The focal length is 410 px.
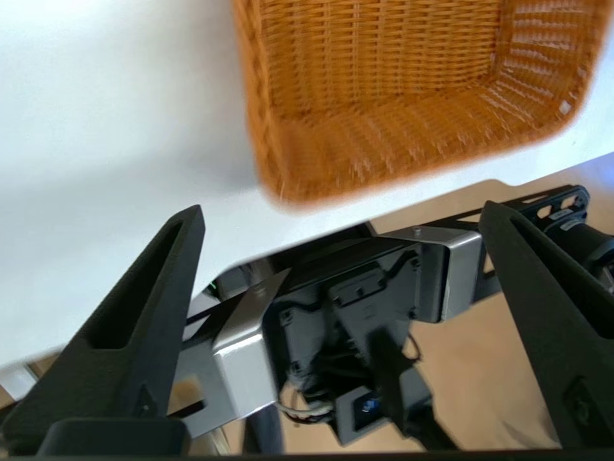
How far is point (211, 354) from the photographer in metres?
0.43

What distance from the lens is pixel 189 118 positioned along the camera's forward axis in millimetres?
302

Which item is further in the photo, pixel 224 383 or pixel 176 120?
pixel 224 383

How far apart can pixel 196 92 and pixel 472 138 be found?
0.21 m

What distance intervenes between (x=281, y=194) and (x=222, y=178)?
9.4 cm

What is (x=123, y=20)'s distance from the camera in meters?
0.26

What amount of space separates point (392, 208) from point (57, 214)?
0.29 meters

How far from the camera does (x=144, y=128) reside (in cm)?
29.2

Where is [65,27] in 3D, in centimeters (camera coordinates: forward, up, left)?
(24.8, 12.1, 14.3)

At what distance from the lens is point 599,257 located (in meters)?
0.51

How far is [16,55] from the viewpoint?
24.5 centimetres

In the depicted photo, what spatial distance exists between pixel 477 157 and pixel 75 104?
28.0 centimetres

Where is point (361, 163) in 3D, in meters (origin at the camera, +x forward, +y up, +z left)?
(0.287, 0.046, -0.038)

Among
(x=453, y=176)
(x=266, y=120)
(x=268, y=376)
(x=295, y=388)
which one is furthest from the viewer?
(x=295, y=388)

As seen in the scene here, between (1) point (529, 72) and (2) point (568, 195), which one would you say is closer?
(1) point (529, 72)

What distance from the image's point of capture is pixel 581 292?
0.291 ft

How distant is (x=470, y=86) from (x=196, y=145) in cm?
24.6

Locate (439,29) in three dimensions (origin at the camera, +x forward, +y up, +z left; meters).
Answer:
(0.336, 0.165, -0.108)

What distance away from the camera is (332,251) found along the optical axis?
0.51m

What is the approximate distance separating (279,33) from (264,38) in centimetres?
1.1

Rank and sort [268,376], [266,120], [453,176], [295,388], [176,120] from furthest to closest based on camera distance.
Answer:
[295,388] > [268,376] > [453,176] > [176,120] > [266,120]

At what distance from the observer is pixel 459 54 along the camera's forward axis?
354 millimetres

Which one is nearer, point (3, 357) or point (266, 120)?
point (266, 120)
